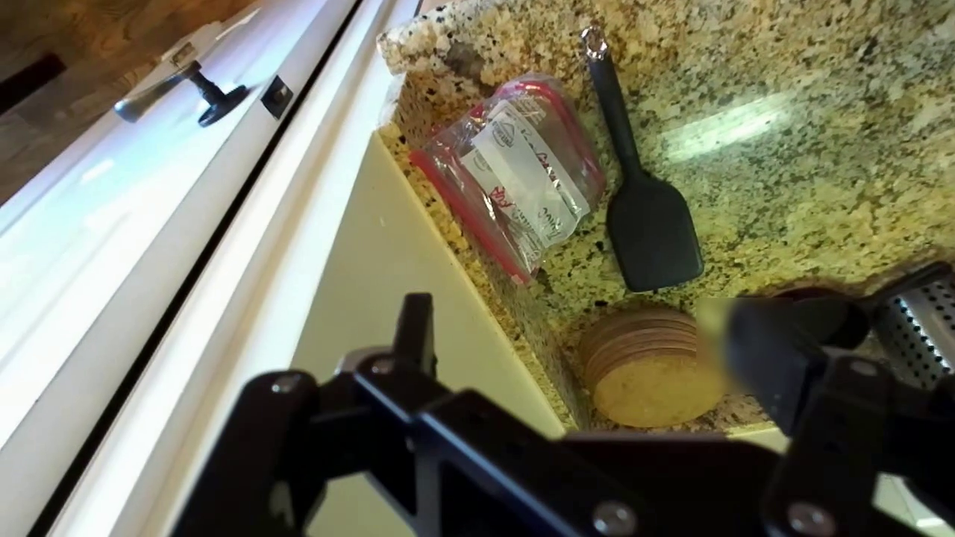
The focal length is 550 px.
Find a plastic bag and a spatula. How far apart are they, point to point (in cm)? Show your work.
Plastic bag: pixel (522, 171), depth ≈ 52.9 cm
Spatula: pixel (653, 231), depth ≈ 64.8 cm
Offset in the image plane ≈ 17.1 cm
Depth offset = 64.8 - 52.9 = 11.9 cm
Straight-line distance = sqrt(offset in the image plane^2 + depth offset^2) = sqrt(17.1^2 + 11.9^2) = 20.8 cm
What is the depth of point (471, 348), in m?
0.56
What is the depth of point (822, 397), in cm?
9.9
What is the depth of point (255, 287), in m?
0.37
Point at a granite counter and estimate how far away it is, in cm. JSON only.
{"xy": [821, 165], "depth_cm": 59.5}
